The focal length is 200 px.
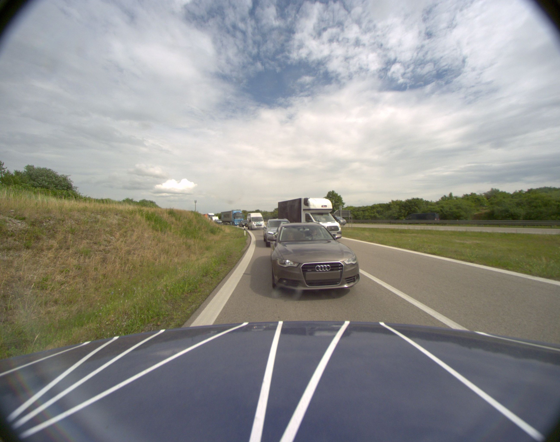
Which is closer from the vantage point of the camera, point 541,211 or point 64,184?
point 541,211

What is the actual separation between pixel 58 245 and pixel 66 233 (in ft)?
2.67

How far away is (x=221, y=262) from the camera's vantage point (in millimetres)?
7732

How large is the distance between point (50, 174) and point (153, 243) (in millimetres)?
64583

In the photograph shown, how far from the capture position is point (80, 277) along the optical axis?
5619 mm

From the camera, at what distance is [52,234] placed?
6.49 m

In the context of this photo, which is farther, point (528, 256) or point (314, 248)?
point (528, 256)

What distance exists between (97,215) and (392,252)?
14.4m

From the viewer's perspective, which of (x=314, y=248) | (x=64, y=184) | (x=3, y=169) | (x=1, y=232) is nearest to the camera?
(x=314, y=248)

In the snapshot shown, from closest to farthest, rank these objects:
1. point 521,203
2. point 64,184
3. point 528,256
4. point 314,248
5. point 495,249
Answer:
point 314,248, point 528,256, point 495,249, point 521,203, point 64,184

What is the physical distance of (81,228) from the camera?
7514 millimetres

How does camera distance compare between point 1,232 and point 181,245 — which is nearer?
point 1,232

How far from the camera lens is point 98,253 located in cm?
692

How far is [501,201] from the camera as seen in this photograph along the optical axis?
40.2 meters

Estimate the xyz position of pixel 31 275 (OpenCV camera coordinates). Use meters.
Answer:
(-6.14, 1.28, 4.85)

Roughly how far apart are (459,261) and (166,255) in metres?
12.1

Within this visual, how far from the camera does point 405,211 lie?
53477mm

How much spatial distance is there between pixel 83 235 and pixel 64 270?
2473 mm

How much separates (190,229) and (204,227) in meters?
3.43

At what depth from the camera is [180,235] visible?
45.5ft

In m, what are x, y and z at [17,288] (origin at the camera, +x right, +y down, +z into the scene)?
(-5.88, 1.46, 4.39)

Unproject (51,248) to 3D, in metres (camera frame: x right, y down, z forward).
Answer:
(-6.87, 0.76, 5.87)

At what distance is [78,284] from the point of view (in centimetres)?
538
